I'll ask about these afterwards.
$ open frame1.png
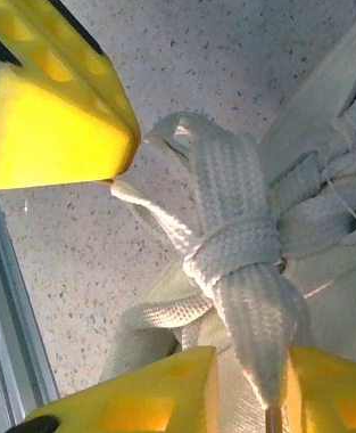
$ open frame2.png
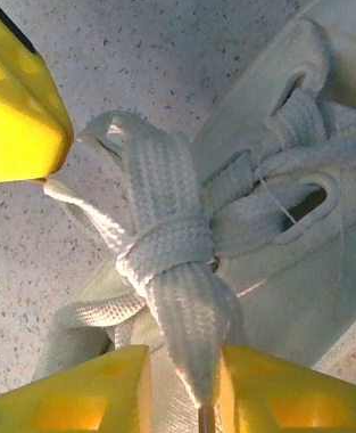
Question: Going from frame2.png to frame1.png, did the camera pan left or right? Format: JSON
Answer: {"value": "left"}

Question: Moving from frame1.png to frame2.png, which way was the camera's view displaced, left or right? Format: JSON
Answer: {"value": "right"}

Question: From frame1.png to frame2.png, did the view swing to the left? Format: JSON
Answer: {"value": "no"}

